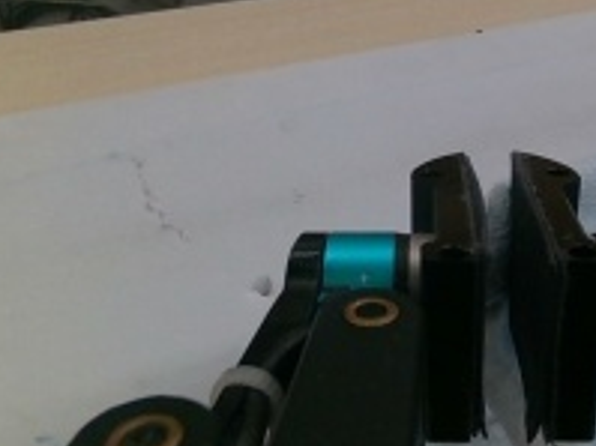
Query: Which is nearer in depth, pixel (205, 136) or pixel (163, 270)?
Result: pixel (163, 270)
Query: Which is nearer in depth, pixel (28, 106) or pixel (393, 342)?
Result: pixel (393, 342)
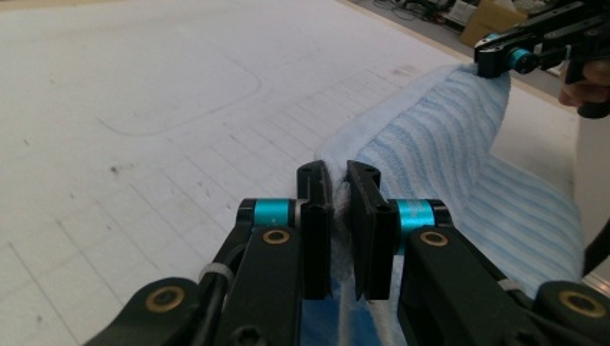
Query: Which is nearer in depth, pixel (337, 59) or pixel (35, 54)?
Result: pixel (35, 54)
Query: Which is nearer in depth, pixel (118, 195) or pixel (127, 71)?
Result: pixel (118, 195)
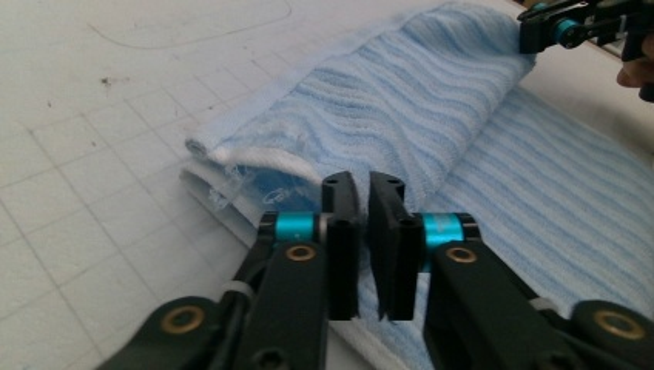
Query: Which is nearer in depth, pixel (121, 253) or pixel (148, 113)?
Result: pixel (121, 253)
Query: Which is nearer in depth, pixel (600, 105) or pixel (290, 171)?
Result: pixel (290, 171)
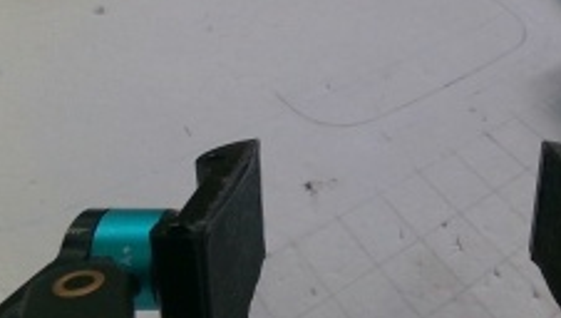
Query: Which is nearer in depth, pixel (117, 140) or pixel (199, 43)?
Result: pixel (117, 140)
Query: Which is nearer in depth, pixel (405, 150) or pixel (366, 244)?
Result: pixel (366, 244)
